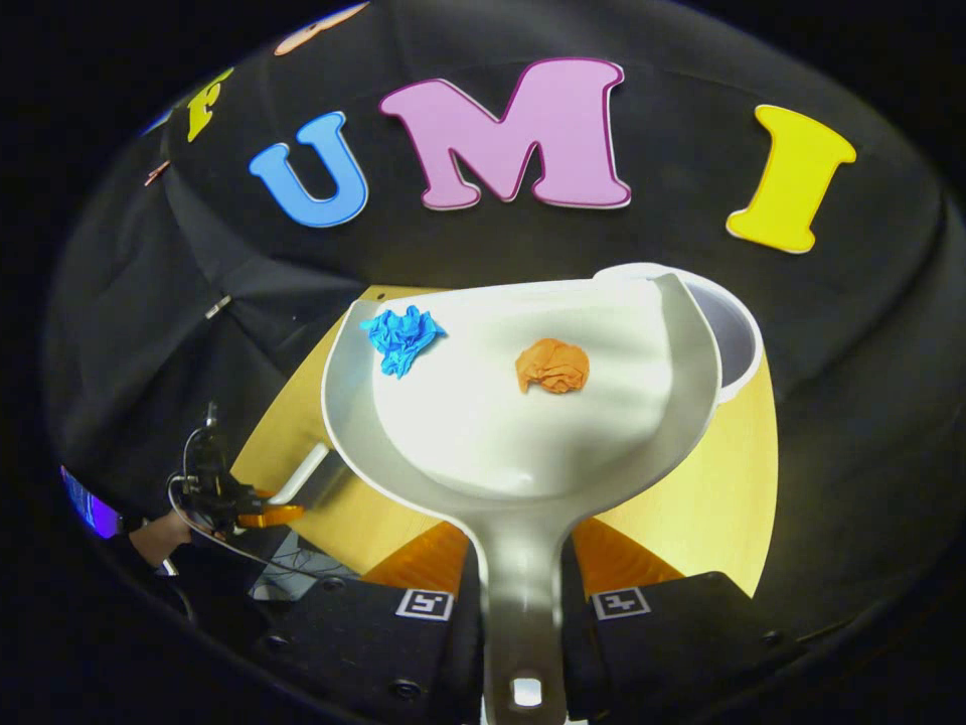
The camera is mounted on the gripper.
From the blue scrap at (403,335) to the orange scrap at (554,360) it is 9.5 centimetres.
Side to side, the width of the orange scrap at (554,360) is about 4.1 centimetres.
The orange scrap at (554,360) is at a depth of 18.0 centimetres.
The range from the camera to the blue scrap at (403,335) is 19.1 centimetres.
